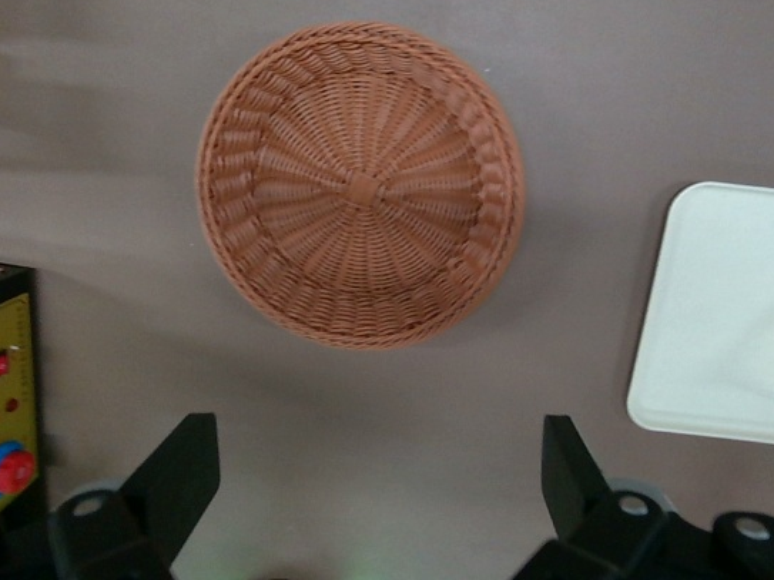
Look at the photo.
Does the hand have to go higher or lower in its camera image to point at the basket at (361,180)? Up.
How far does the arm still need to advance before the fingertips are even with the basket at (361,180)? 37.8 centimeters.
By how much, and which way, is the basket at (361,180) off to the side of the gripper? 4.7 centimeters left.
